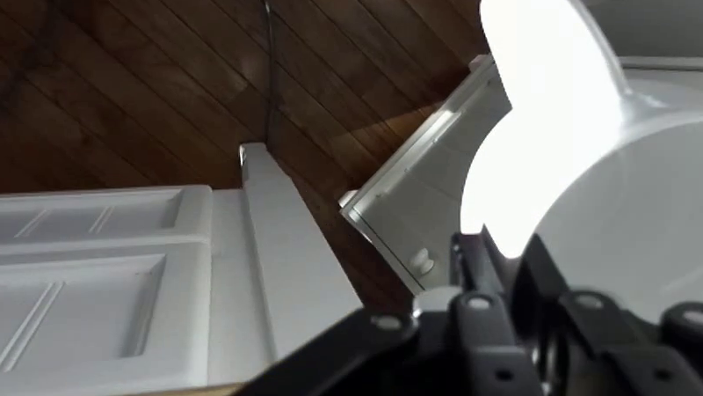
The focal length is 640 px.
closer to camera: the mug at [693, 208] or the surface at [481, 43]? The mug at [693, 208].
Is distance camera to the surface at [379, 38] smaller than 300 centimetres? Yes.
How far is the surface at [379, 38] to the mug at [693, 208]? About 100.2 centimetres.
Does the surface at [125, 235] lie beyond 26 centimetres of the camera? Yes.
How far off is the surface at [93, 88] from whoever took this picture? About 107.7 centimetres.
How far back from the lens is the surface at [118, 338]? About 35.4 centimetres.
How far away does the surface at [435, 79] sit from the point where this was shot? About 119.4 centimetres.
